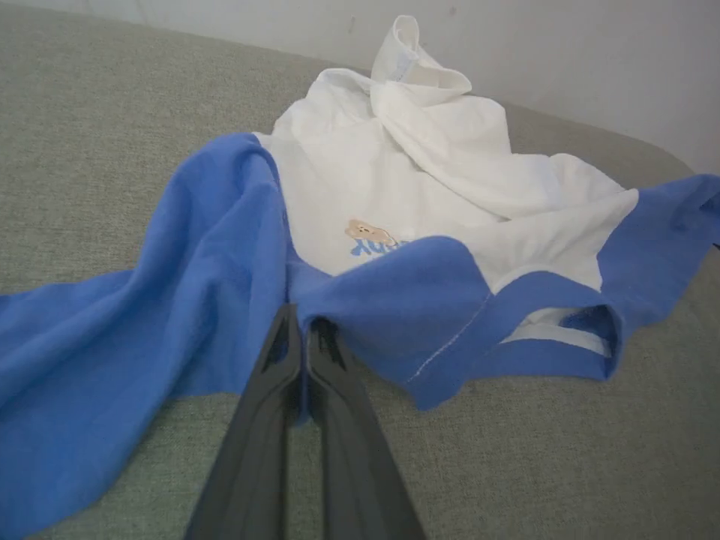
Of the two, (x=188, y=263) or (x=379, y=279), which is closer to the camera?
(x=379, y=279)

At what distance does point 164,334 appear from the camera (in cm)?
14.3

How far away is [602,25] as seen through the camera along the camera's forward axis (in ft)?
1.75

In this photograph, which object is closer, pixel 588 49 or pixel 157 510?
pixel 157 510

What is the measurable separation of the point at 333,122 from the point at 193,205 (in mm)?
142

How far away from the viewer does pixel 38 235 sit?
154 millimetres

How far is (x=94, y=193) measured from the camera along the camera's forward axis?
176 mm

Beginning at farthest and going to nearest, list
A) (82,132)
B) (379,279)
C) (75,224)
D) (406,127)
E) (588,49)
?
(588,49) → (406,127) → (82,132) → (75,224) → (379,279)

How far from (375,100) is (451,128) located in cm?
5.9

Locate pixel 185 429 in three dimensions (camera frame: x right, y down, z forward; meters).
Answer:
(-0.069, 0.064, 0.143)

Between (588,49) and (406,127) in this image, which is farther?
(588,49)

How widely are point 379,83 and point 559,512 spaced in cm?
28.2

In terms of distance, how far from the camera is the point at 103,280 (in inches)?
5.84

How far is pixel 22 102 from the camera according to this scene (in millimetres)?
197

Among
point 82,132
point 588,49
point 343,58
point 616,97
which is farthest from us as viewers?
point 616,97

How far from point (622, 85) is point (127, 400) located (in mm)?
792

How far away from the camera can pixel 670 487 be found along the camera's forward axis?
22.2 centimetres

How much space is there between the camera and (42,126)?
0.19m

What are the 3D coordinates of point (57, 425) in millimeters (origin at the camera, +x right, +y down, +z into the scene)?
(-108, 56, 121)

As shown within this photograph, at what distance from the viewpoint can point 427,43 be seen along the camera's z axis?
1.660ft

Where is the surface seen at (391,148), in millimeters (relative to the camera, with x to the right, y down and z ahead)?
(21, -84, 258)

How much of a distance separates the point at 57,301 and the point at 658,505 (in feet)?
1.04

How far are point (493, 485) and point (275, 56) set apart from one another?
357 millimetres
